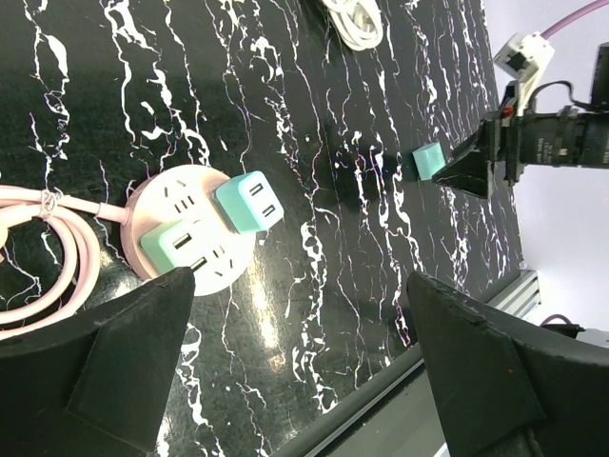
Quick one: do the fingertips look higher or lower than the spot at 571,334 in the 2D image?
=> Higher.
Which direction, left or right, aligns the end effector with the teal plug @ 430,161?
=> Right.
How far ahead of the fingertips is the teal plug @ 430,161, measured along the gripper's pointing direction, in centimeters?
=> 32.6 centimeters.
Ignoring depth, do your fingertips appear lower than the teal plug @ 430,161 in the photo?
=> Yes.
